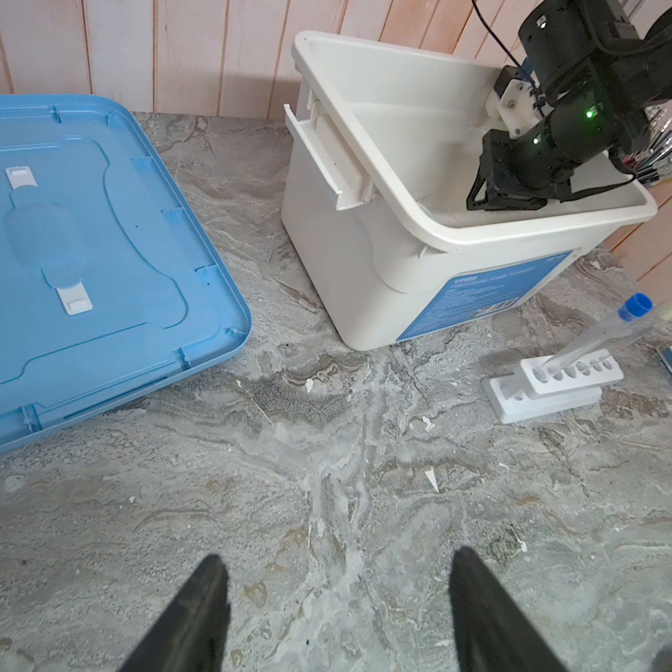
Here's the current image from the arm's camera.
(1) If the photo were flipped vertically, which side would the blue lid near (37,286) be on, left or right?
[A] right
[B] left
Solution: [B] left
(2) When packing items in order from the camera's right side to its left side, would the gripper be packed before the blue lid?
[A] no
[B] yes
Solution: [B] yes
